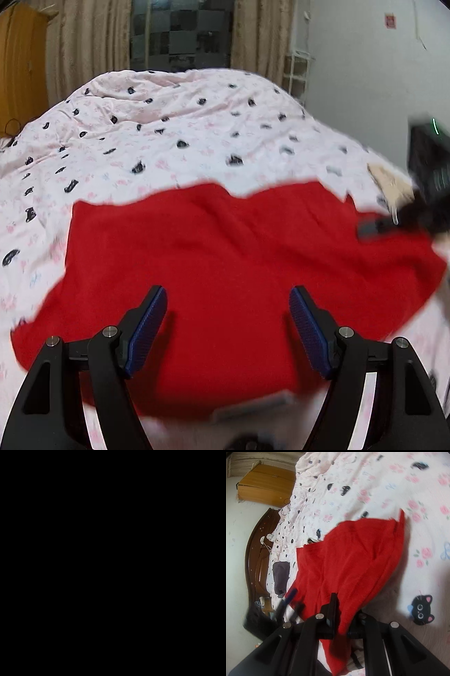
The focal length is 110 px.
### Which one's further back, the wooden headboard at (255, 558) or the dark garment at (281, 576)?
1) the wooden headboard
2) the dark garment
1

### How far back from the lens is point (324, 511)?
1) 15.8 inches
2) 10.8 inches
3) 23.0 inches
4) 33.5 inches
2

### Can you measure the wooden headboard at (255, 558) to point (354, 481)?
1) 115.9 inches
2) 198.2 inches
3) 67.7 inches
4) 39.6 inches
3

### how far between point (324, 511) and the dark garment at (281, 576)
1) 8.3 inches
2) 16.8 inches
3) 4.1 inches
2

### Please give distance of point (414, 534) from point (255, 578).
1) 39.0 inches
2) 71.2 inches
2

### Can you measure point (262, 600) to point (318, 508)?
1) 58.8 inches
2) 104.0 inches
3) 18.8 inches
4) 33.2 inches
1

